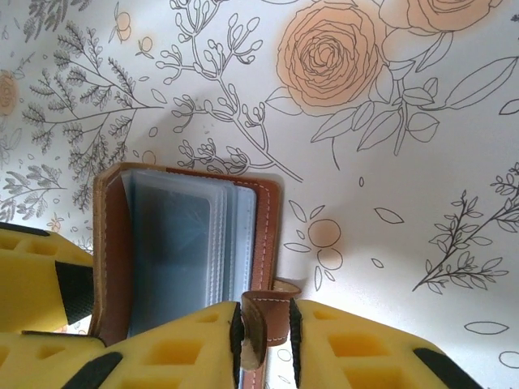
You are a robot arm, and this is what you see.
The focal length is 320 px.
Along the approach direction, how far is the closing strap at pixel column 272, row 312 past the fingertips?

about 13 mm

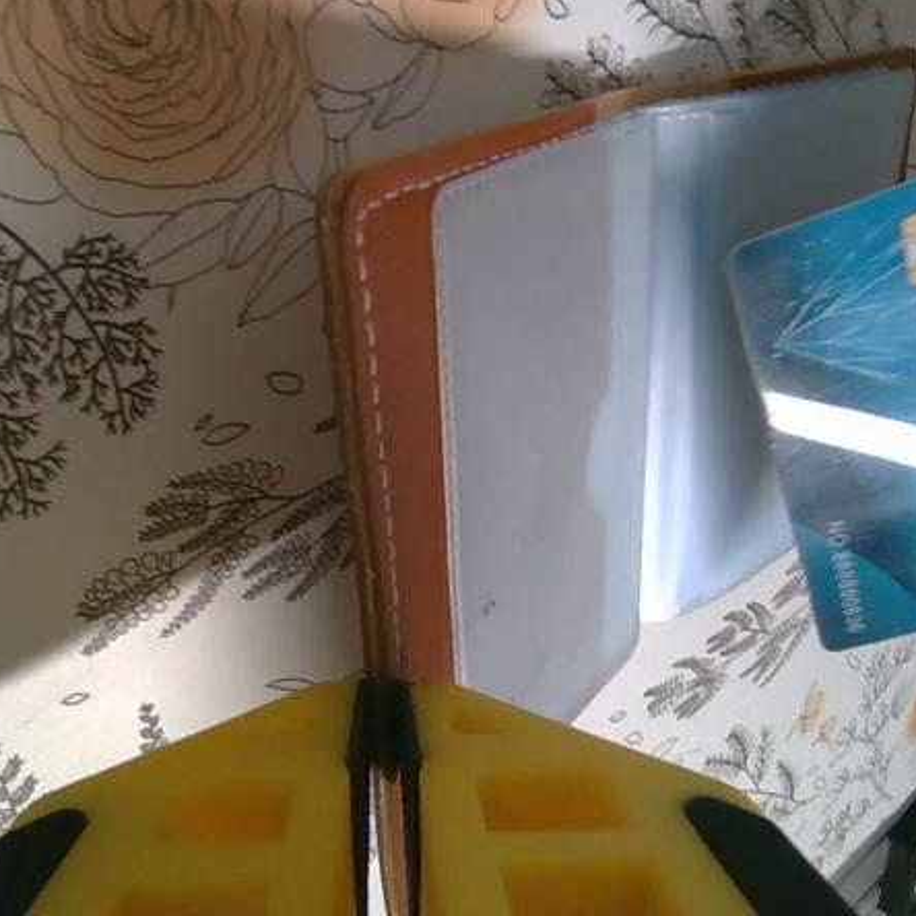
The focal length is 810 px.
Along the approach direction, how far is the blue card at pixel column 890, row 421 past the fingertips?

about 44 mm

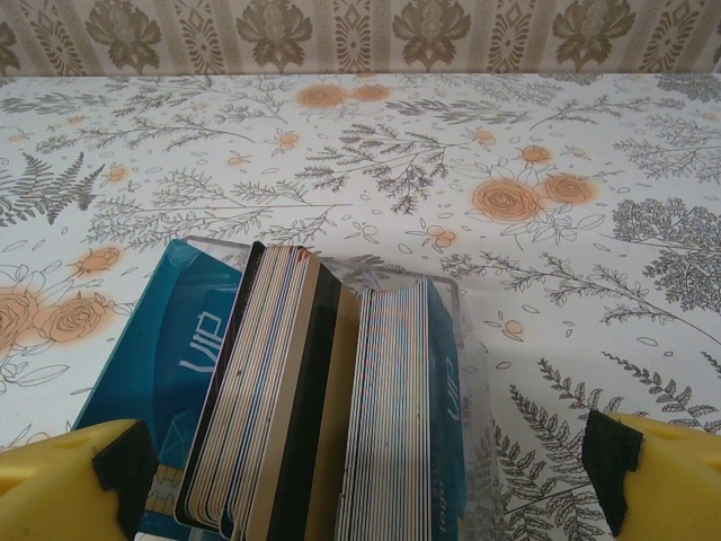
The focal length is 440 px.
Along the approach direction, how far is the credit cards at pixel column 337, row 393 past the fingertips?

about 30 mm

